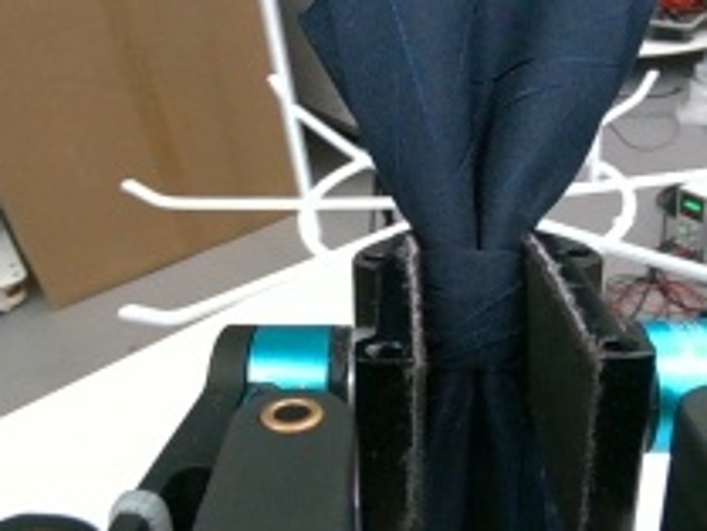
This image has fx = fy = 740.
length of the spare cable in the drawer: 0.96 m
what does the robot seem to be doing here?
it seems to be handling a piece of dark blue fabric near a white rack, maybe hanging it up or taking it off.
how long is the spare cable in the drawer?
the spare cable in the drawer is 0.96 m long.
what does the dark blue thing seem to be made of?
some kind of woven fabric
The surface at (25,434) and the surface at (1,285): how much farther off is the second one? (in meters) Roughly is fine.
1.3 metres
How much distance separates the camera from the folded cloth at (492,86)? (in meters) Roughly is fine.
0.1 metres
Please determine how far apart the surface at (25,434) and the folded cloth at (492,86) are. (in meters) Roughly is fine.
0.5 metres
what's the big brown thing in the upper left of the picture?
it looks like a large cardboard box or panel.
